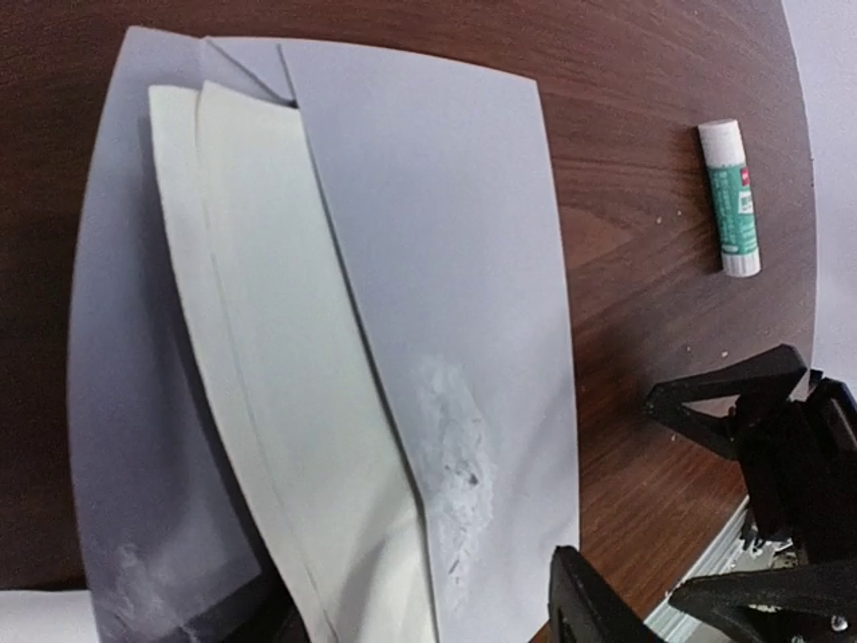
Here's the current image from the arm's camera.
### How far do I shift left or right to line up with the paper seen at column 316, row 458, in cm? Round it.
Left: 3 centimeters

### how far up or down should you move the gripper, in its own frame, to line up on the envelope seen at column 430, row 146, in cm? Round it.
Up: 9 centimeters

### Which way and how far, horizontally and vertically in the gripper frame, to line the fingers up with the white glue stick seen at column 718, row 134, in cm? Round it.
Right: 14 centimeters and up: 10 centimeters

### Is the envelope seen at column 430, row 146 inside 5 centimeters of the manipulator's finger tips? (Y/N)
N

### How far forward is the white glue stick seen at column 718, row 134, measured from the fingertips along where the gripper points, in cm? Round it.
Around 15 centimeters

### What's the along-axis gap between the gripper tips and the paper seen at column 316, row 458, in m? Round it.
Around 0.02 meters

